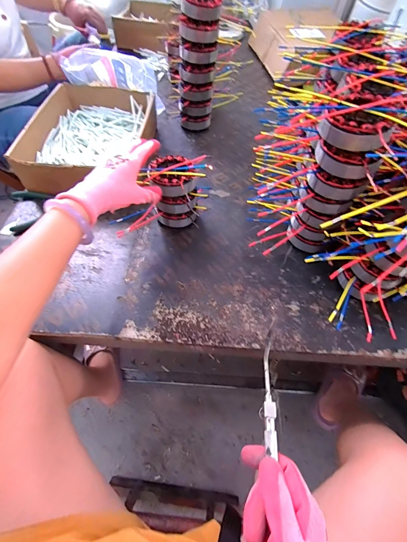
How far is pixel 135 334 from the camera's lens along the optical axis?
1.451 ft

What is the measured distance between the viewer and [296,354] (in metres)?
0.441

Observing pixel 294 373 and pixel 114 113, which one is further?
pixel 294 373

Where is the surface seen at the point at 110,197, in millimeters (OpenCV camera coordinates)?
(-123, -97, 364)

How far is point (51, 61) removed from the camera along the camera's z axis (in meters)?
0.734

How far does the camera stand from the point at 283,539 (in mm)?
212

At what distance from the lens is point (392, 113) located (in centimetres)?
33.9

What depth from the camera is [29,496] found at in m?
0.345

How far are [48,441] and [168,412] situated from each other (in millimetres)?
560

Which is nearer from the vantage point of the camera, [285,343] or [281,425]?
[285,343]

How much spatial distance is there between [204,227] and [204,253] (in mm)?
65

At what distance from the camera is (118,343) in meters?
0.454

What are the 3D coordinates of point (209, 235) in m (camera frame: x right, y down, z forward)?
(0.012, -0.073, 0.564)

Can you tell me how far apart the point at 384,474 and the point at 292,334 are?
20.9cm

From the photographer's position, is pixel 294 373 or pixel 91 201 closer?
pixel 91 201

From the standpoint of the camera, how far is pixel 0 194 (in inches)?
54.38

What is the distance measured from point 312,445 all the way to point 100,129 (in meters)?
1.058

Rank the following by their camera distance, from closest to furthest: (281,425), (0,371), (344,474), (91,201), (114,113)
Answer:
1. (0,371)
2. (91,201)
3. (344,474)
4. (114,113)
5. (281,425)

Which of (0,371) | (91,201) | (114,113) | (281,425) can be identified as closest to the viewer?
(0,371)

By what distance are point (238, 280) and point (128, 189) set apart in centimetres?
24.7

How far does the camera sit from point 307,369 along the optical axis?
3.148 ft

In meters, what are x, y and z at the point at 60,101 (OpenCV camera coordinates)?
(-0.354, -0.420, 0.682)

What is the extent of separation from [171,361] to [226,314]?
1.873 feet
